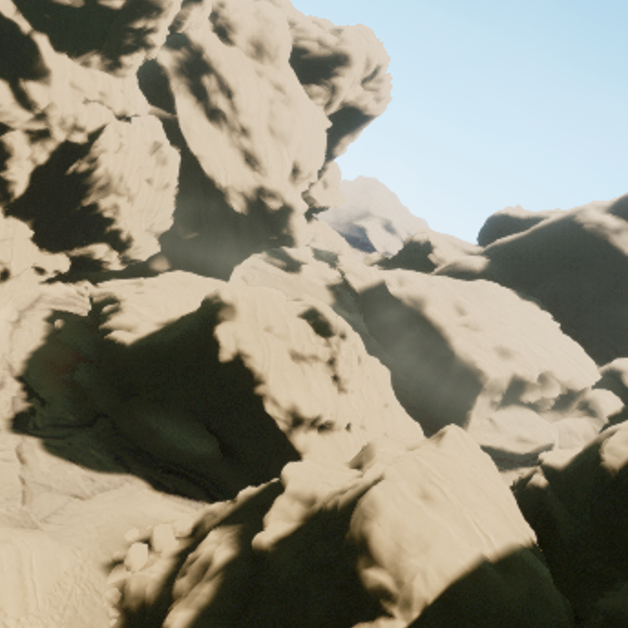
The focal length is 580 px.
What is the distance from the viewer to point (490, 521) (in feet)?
80.0

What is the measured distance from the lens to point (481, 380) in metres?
66.5

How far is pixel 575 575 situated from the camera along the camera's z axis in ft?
96.9

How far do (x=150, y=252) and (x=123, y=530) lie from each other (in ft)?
137

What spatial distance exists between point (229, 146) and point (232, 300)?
41.9 metres

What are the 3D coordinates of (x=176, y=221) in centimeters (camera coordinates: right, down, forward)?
(-1679, -1157, 7132)

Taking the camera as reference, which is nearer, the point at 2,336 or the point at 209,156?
the point at 2,336

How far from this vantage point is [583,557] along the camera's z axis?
1115 inches

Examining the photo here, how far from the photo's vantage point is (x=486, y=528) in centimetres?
2410

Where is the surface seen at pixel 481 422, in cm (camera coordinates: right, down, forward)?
(1843, 1163, 6491)

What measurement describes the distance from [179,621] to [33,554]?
25.0ft

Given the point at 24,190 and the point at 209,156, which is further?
the point at 209,156

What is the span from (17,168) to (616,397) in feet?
235

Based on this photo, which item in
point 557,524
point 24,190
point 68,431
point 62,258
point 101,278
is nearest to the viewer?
point 557,524

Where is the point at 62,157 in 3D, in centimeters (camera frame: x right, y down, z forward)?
(-2251, -1424, 5224)

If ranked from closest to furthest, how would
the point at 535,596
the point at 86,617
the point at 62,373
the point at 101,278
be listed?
the point at 535,596 → the point at 86,617 → the point at 62,373 → the point at 101,278

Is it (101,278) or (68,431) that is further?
(101,278)

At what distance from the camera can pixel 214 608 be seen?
24483mm

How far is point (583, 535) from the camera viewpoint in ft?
97.6

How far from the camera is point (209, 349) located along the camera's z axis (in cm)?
4021

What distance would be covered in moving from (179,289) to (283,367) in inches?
621

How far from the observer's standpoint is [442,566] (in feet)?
72.2

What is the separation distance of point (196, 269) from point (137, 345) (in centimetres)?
3452
